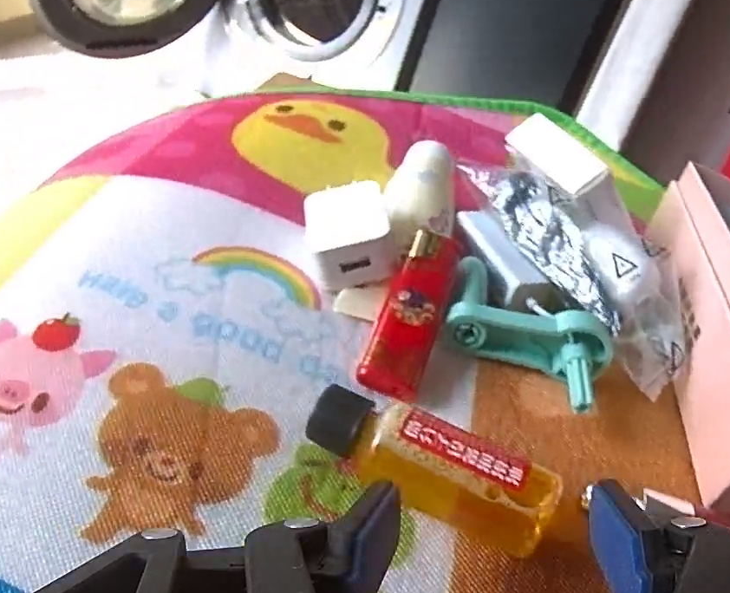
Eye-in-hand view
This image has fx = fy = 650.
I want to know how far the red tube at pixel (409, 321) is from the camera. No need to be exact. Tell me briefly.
The estimated depth of the red tube at pixel (409, 321) from the camera is 25 cm.
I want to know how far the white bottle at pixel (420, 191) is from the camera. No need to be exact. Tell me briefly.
The estimated depth of the white bottle at pixel (420, 191) from the camera is 31 cm.
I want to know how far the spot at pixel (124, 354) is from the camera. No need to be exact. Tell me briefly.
The estimated depth of the spot at pixel (124, 354) from the camera is 22 cm.
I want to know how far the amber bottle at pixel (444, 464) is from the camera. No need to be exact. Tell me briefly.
The estimated depth of the amber bottle at pixel (444, 464) from the camera is 18 cm.
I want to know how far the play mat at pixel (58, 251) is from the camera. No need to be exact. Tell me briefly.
The estimated depth of the play mat at pixel (58, 251) from the camera is 25 cm.
